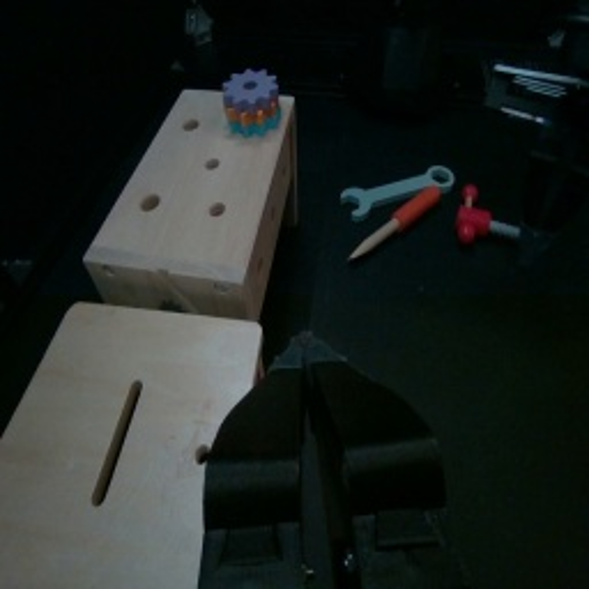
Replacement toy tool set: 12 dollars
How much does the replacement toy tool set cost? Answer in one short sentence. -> It costs 12 dollars.
Check whether the distance from the camera to the grey wrench near x=399, y=189 exceeds 0.2m. Format: JSON -> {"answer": true}
In three-dimensional space, how far apart are the orange-handled screwdriver near x=417, y=210 and the slotted wooden box near x=116, y=403 (m)? Format: JSON -> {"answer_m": 0.280}
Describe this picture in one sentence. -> A black gripper points toward pale wooden pieces with holes and a slot, with colorful toy gears and toy tools nearby.
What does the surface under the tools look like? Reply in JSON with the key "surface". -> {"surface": "dark, nearly black"}
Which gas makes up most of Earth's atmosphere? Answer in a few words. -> Nitrogen gas
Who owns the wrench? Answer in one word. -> Unknown
